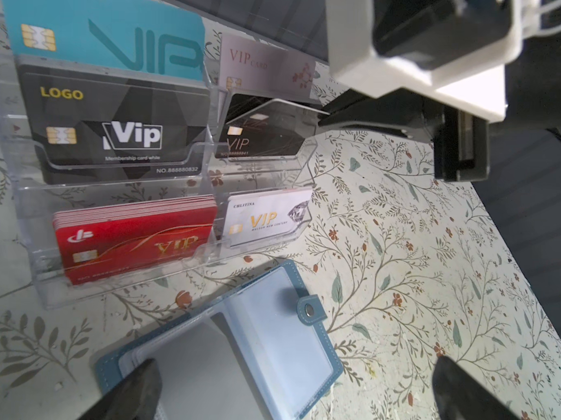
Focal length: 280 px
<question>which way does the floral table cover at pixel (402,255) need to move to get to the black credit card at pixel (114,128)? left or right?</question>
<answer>Left.</answer>
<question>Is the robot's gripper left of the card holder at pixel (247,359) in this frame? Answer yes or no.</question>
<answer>No.</answer>
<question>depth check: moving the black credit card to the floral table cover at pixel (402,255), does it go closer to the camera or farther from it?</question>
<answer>Farther.</answer>
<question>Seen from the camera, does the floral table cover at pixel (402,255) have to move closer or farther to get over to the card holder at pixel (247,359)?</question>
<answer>Closer.</answer>
